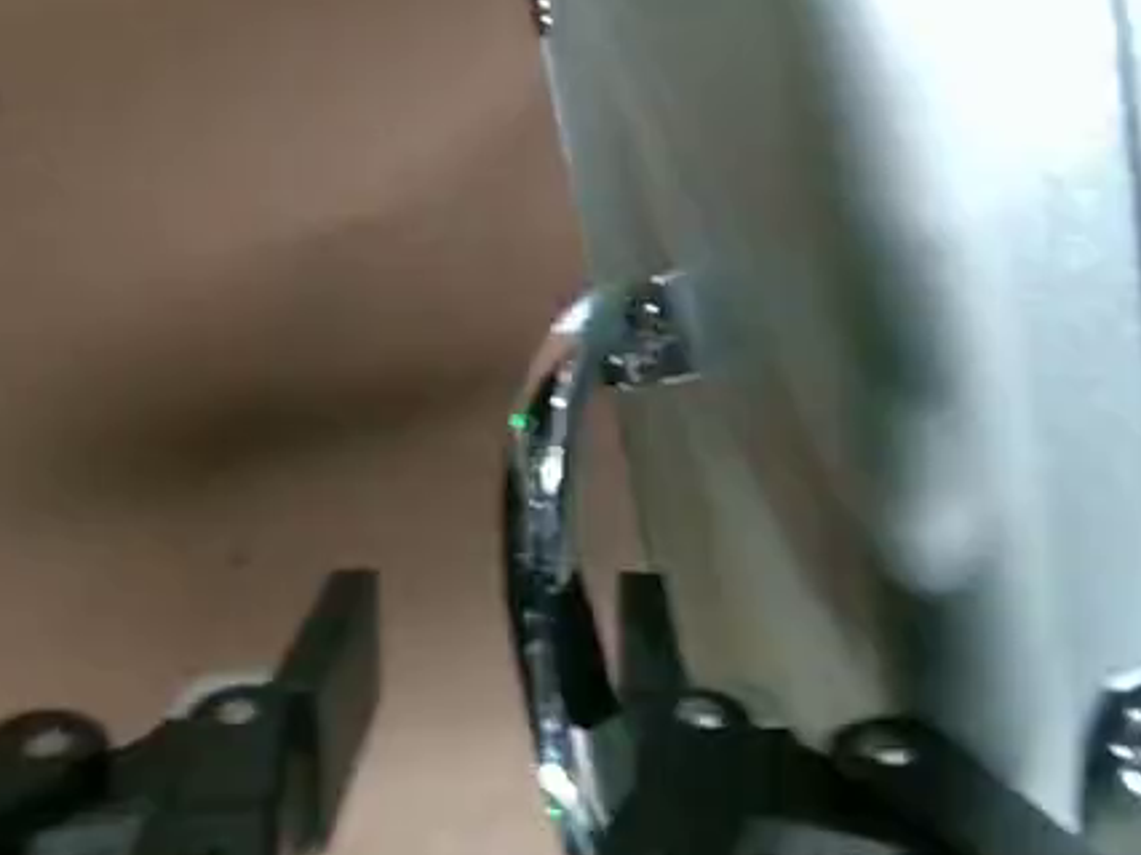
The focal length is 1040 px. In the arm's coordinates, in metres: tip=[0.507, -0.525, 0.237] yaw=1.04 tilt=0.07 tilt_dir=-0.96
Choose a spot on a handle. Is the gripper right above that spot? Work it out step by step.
Handle: at (546, 530)
Spot straight below the gripper: (500, 626)
Offset right in the picture ≈ 0.007 m
Offset up in the picture ≈ 0.017 m
Picture right, in the arm's axes = (cos(yaw), sin(yaw)) = (cos(1.04), sin(1.04)) = (0.506, 0.862)
Picture up, in the arm's axes = (-sin(yaw), cos(yaw)) = (-0.862, 0.506)
Move = offset right × picture right + offset up × picture up = 0.007 × (0.506, 0.862) + 0.017 × (-0.862, 0.506) = (-0.011, 0.015) m
Target = tip + move = (0.507, -0.525) + (-0.011, 0.015) = (0.496, -0.510) m
Distance to move = √((-0.011)² + 0.015²) = 0.019 m
Lined up (within 0.02 m)? 0.019 < 0.02, so yes
